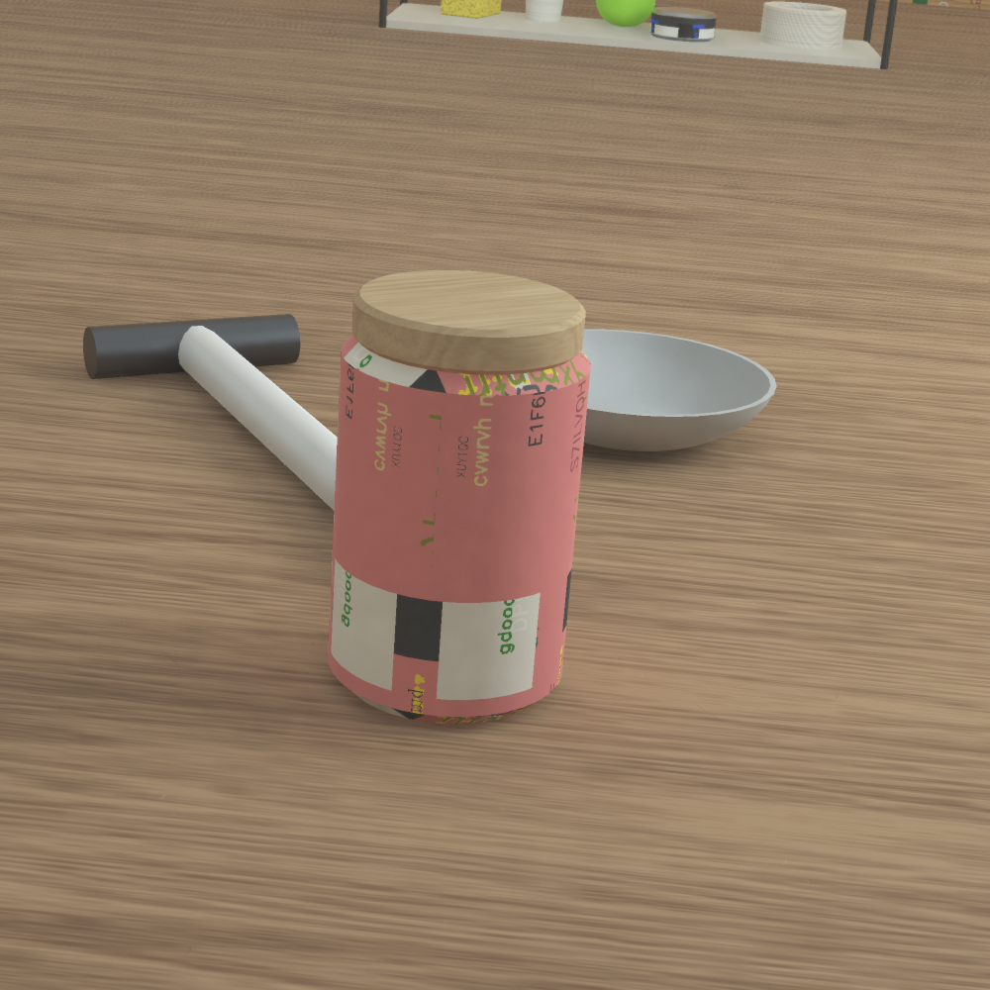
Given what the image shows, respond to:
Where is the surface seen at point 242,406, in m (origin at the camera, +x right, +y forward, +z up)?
(-0.120, 0.865, 0.042)

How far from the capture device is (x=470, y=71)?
6.737 ft

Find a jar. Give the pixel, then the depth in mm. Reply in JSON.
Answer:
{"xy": [456, 493], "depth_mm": 584}

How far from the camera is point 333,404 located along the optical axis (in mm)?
928

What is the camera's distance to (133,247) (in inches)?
47.17

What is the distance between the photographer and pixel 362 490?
598 millimetres

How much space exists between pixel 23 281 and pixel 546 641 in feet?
1.954

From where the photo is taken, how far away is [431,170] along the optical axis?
1509 mm

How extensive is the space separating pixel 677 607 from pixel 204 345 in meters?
0.322

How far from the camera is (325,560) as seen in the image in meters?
0.742

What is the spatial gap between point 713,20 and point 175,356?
1605mm

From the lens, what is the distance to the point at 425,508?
58.7cm

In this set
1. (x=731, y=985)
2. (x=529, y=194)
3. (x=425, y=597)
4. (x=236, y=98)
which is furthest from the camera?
(x=236, y=98)

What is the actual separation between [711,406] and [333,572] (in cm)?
36.1

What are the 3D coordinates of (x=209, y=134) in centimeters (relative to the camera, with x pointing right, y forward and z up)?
(-24.9, 159.1, 31.5)

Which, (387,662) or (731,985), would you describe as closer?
(731,985)

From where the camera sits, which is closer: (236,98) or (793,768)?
(793,768)

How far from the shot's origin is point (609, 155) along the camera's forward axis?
163.0 cm
